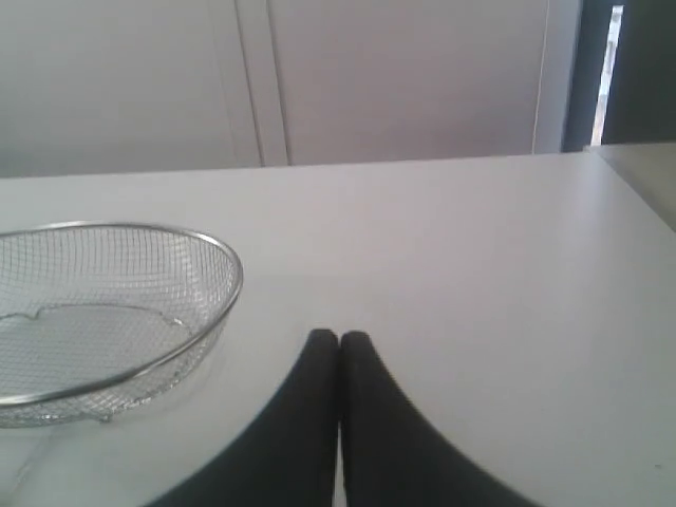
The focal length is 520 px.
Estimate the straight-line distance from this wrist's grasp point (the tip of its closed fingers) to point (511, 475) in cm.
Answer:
23.0

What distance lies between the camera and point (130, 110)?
1.15m

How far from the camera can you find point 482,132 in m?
1.12

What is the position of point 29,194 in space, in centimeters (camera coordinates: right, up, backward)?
(-43.2, 5.1, -73.7)

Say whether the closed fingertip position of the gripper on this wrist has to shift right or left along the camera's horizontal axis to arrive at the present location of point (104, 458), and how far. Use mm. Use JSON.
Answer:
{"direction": "left", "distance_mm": 146}

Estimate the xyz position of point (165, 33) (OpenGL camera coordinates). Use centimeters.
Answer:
(-35.3, 40.7, -107.7)

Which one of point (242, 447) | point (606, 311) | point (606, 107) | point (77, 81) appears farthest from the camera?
point (77, 81)

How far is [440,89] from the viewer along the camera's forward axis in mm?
1082

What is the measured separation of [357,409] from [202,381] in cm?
32.7

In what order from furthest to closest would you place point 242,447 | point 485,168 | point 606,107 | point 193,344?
1. point 606,107
2. point 485,168
3. point 193,344
4. point 242,447

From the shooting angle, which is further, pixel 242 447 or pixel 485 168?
pixel 485 168

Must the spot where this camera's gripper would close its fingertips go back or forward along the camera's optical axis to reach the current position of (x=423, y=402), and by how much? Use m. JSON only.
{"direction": "forward", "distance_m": 0.230}

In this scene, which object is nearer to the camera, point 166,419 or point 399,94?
point 166,419

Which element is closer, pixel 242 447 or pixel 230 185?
pixel 242 447

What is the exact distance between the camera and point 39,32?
3.546 feet

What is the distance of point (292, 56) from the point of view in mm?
1085

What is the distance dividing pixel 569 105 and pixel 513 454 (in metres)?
0.95

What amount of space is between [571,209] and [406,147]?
61.1 cm

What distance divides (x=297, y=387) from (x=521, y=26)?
3.554 ft

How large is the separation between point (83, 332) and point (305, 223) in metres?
0.25

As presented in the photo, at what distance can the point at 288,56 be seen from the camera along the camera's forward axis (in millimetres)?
1086

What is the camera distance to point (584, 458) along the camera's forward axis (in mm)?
305

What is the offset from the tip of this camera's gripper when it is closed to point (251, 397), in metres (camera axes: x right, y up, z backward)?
(-0.059, -0.085, -0.246)

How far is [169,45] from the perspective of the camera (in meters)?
1.09

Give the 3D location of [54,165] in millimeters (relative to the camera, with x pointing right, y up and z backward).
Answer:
(-658, 153, -1221)

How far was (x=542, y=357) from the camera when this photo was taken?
1.244 feet

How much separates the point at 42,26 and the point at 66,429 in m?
1.00
